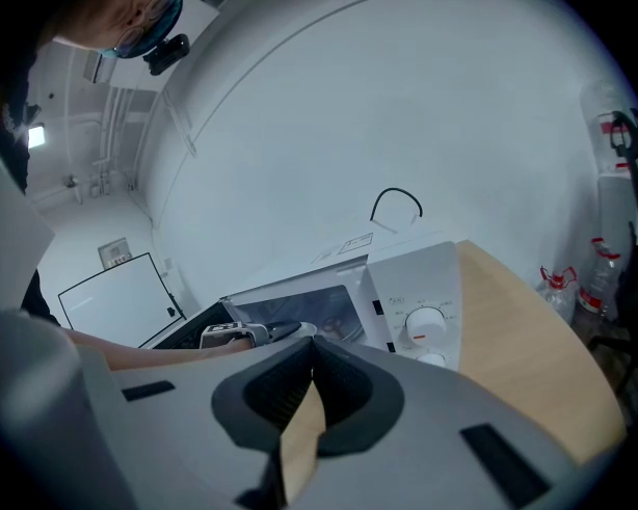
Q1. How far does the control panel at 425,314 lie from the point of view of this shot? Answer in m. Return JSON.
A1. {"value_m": 0.12}

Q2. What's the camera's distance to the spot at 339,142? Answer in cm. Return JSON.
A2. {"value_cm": 58}

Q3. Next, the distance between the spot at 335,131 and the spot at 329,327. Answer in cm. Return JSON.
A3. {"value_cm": 74}

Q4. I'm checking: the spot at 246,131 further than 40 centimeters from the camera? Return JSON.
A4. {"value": true}

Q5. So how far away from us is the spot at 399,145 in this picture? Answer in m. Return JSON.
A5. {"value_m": 0.51}

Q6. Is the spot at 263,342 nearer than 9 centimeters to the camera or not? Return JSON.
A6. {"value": false}

